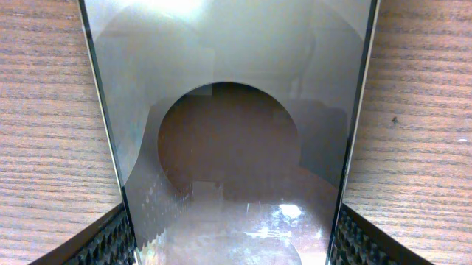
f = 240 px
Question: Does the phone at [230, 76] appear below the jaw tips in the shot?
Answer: no

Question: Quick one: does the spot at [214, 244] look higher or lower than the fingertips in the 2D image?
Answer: lower

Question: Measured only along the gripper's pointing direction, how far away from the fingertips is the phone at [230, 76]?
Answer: 0.5 centimeters

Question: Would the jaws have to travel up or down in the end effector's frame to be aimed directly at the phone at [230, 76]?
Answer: up

